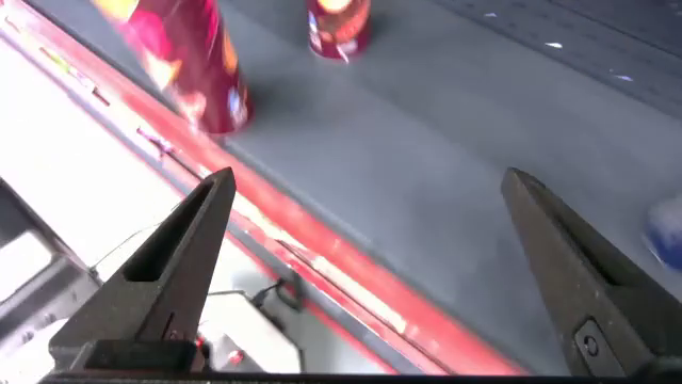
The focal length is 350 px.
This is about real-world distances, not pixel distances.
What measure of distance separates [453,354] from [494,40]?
1.124 ft

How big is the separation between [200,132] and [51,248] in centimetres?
26.1

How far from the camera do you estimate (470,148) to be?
1.109 feet

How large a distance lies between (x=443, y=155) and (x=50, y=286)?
48.0cm

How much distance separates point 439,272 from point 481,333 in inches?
2.09

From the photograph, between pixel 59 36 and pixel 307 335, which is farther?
pixel 307 335

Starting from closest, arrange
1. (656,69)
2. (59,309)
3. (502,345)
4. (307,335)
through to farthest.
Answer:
(502,345) < (656,69) < (59,309) < (307,335)

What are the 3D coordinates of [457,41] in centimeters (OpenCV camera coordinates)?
(13.8, -17.5, 40.3)

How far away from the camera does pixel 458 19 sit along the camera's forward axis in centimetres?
41.7

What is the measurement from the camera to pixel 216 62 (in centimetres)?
26.4

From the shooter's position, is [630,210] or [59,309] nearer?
[630,210]

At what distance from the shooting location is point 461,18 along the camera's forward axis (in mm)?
418

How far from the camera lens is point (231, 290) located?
1174 millimetres

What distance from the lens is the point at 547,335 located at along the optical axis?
0.264 meters

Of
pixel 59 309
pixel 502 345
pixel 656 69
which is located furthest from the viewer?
pixel 59 309

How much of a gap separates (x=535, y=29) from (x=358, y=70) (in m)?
0.195

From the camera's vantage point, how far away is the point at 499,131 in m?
0.347

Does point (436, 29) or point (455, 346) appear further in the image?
point (436, 29)

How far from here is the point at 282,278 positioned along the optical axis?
114.7 cm

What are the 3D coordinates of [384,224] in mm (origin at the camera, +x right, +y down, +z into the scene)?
(39, 28, 302)

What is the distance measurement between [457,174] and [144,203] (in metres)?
1.223

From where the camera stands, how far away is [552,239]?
0.302 ft

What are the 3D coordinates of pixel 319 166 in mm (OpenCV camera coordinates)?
(-18, -24, 328)
